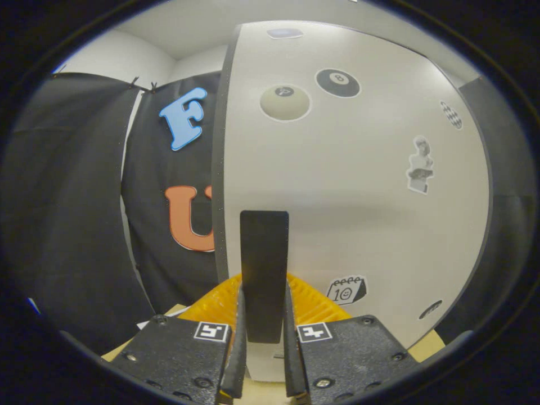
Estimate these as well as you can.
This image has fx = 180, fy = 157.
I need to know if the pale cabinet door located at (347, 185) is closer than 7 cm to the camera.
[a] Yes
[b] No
[b]
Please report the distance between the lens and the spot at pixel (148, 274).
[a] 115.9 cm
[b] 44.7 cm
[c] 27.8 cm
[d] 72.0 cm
[d]
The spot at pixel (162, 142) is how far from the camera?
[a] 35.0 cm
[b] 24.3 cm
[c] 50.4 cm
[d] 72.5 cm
[d]
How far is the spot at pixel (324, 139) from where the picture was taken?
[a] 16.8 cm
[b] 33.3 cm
[a]
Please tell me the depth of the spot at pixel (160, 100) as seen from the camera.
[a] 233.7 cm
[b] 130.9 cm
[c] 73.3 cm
[c]
